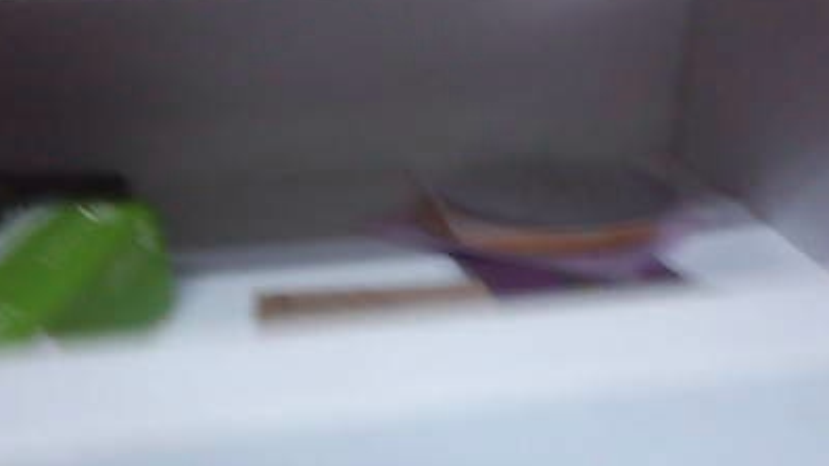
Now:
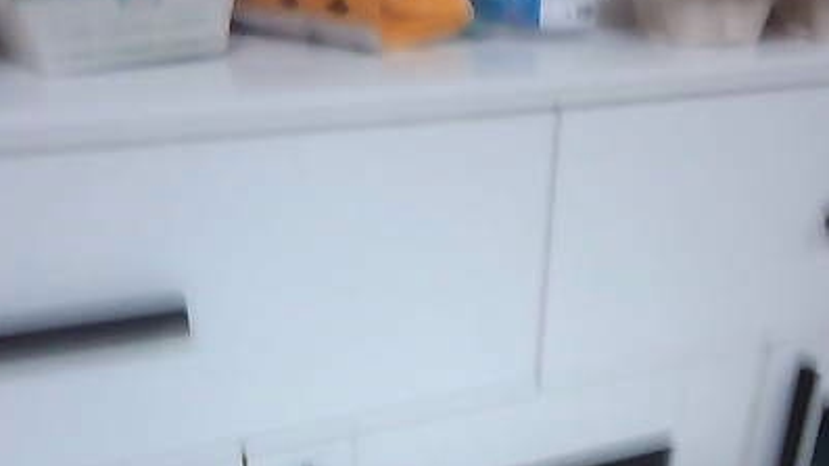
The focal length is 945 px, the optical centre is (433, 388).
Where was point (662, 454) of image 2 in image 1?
out of view
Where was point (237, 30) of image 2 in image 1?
out of view
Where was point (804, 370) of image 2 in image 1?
out of view
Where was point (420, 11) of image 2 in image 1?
out of view
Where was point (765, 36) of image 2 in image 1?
out of view
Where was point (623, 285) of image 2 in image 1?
out of view
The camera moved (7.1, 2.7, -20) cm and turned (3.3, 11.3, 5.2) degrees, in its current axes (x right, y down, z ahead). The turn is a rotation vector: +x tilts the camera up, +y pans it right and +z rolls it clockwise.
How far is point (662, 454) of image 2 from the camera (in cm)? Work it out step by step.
Same point in image 1: out of view, so can't triangulate
Depth ~ 71.8 cm
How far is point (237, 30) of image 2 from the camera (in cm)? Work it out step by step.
Same point in image 1: out of view, so can't triangulate
Depth ~ 64.3 cm
